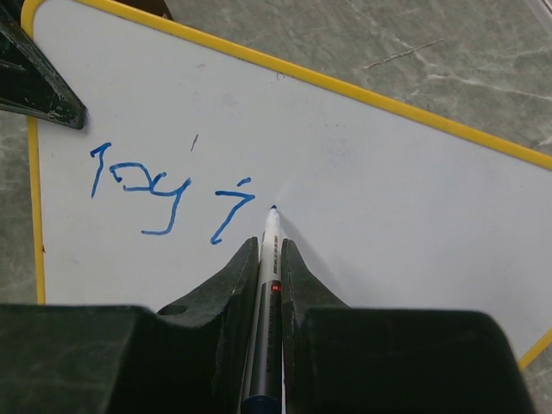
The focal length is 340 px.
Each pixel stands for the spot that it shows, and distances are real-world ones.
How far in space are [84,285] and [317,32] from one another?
0.37m

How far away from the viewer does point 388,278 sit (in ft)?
0.69

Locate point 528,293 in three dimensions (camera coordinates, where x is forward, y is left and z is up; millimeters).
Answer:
(197, -144, -52)

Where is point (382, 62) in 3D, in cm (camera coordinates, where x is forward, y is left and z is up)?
(40.4, -11.9, 17.1)

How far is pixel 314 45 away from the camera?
41.1 centimetres

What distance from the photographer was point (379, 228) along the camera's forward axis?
0.20 m

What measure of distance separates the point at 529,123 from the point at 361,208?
311mm

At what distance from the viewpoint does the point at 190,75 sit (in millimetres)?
178

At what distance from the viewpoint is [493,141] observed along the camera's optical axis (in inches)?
6.49

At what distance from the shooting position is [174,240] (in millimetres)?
227

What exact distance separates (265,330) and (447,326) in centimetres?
7.2

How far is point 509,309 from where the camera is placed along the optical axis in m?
0.20

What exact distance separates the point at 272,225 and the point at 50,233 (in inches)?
6.89

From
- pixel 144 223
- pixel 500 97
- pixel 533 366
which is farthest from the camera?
pixel 500 97

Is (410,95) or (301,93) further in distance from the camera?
(410,95)

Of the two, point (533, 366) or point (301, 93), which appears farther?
point (533, 366)

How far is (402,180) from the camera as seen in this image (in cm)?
18.2

